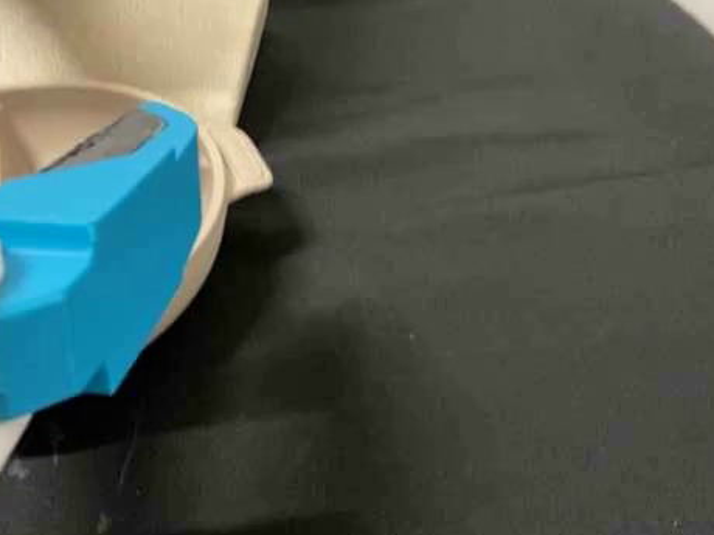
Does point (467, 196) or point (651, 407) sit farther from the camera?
Farther: point (467, 196)

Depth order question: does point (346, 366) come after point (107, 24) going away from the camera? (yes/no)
No

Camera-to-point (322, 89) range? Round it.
About 42 centimeters from the camera.

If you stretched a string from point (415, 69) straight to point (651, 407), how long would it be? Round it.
It comes to 27 centimeters.

